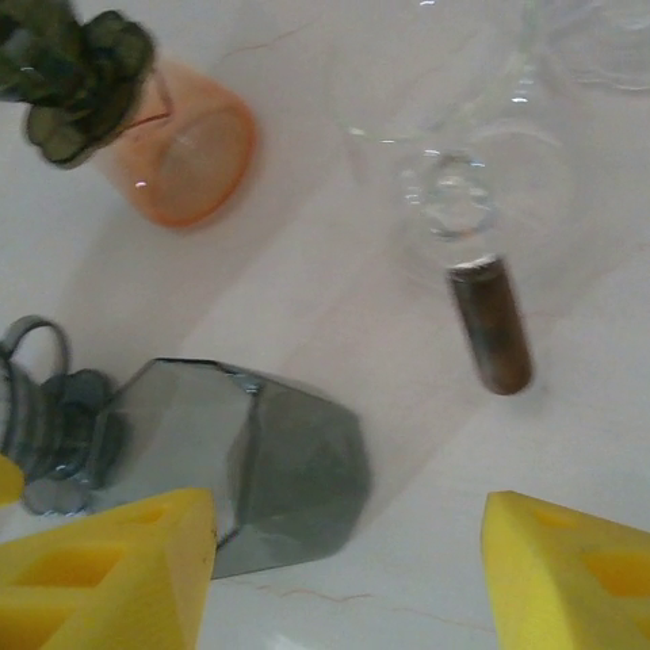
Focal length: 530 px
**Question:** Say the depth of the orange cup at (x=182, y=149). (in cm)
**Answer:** 38.4

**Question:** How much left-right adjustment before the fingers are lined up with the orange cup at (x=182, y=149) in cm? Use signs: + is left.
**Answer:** +12.0

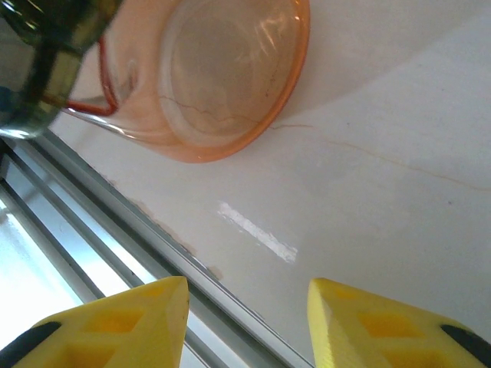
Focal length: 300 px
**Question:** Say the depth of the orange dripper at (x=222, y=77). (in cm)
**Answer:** 14.6

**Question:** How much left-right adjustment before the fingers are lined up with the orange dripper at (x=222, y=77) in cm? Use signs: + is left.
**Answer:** +1.3

